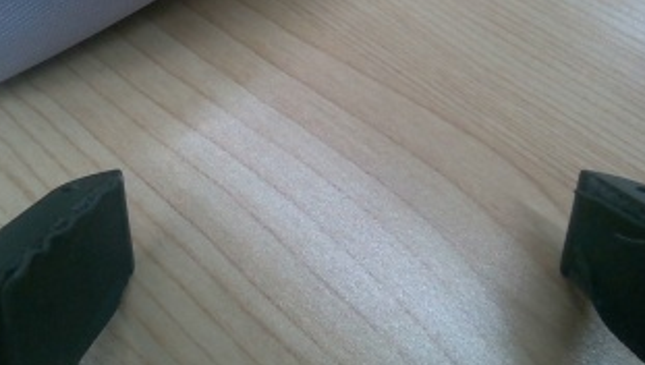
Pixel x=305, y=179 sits 10.5 cm from the camera.
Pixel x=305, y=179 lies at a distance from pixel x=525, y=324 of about 5.5 cm.
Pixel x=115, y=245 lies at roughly 7.7 cm from the camera.
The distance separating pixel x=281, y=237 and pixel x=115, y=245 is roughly 3.5 cm.
